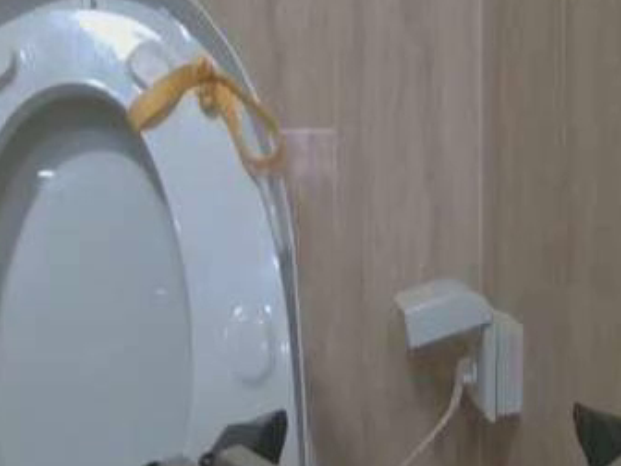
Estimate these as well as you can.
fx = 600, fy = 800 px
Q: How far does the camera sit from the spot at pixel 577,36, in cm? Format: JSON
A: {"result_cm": 55.6}
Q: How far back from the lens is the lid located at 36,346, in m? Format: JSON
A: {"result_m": 0.553}
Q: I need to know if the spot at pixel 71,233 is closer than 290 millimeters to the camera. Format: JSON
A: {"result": false}
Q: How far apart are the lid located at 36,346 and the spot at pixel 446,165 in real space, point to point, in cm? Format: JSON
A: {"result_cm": 51.8}
